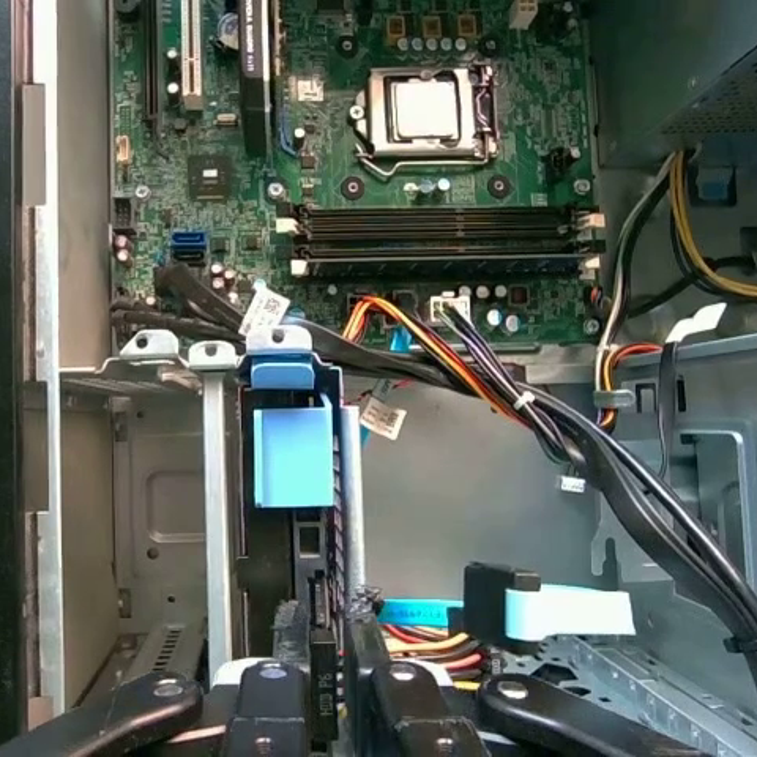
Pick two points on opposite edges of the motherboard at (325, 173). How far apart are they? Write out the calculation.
Real size ≈ 24.3 cm
Edge pixels: (114, 173), (592, 173)
Size in the image = 592 − 114 = 478 px
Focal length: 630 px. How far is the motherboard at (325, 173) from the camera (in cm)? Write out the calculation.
Depth = focal length × real size / size in the image = 630 × 24.3 / 478 = 32.0 cm
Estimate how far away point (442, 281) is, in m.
0.307
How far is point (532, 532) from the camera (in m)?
0.326
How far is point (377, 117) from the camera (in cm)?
31.1
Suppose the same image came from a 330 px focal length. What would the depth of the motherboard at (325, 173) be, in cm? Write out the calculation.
Depth = focal length × real size / size in the image = 330 × 24.3 / 478 = 16.8 cm
